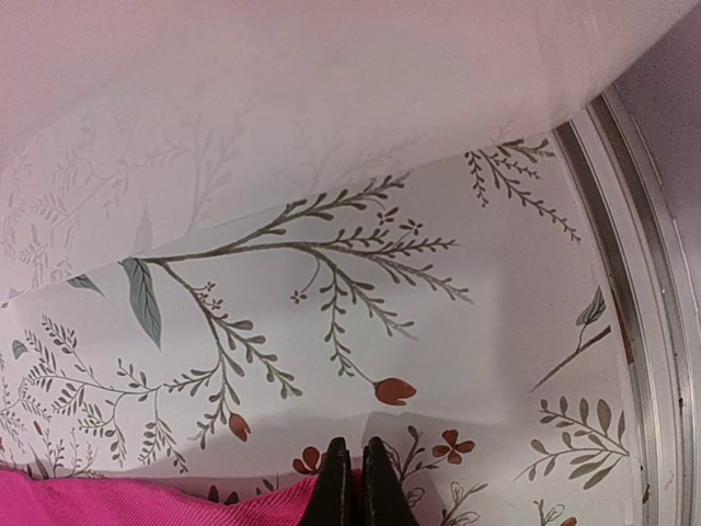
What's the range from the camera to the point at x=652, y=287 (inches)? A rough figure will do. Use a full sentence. Looking through the camera, the point at x=652, y=287 is about 4 in away.
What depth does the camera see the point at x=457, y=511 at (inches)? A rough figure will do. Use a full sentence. The distance from the camera to the point at x=457, y=511 is 4 in.
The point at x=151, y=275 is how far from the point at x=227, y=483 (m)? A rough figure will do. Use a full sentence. Taking depth into account, the point at x=227, y=483 and the point at x=151, y=275 are 0.09 m apart.
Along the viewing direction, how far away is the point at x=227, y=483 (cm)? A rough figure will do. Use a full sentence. In camera coordinates, the point at x=227, y=483 has a depth of 12 cm.
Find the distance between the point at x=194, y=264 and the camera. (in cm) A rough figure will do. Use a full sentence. The point at x=194, y=264 lies at roughly 12 cm from the camera.
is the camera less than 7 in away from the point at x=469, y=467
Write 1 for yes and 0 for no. 1
